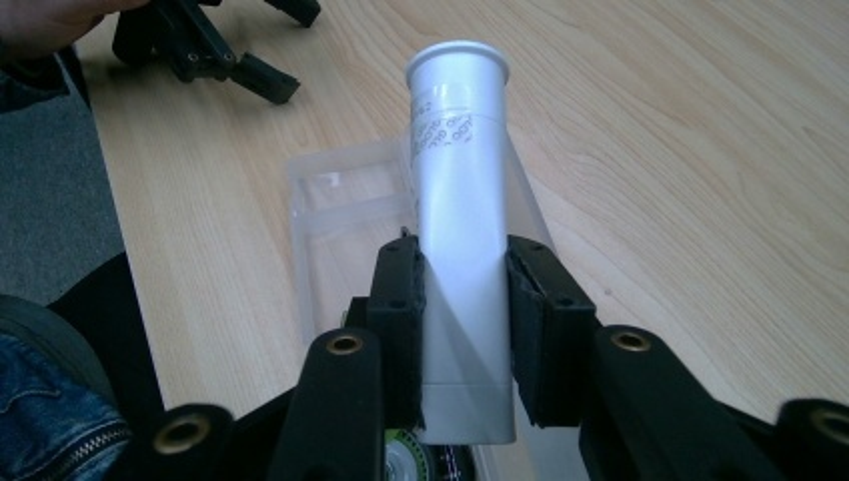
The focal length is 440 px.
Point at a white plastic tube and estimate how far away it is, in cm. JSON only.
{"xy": [457, 73], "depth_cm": 10.8}
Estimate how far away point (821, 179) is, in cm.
26.4
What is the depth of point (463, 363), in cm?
8.8
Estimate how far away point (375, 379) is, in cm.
6.1
